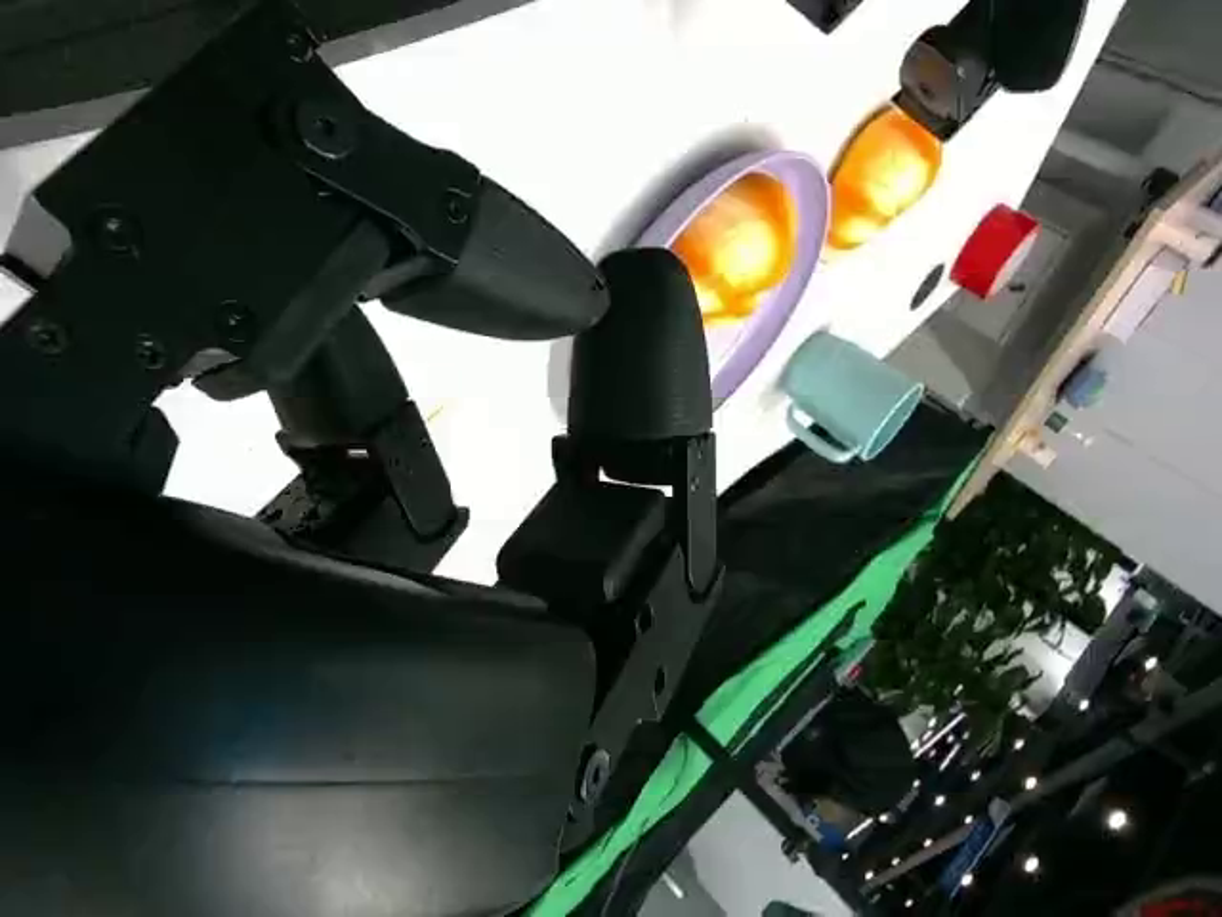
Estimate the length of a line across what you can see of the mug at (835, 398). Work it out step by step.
Real span ~ 10.9 cm
Edges: (787, 369), (894, 435)
Apparent span = sqrt((894 - 787)**2 + (435 - 369)**2) = 126 px
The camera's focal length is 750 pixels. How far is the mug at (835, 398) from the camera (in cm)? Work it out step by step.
Distance from the camera = focal length * real span / apparent span = 750 * 10.9 / 126 = 64.9 cm
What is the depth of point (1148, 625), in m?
4.32
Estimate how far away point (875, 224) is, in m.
0.48
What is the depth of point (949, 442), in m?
1.25
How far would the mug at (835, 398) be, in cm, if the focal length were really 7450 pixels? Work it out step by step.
Distance from the camera = focal length * real span / apparent span = 7450 * 10.9 / 126 = 644.5 cm
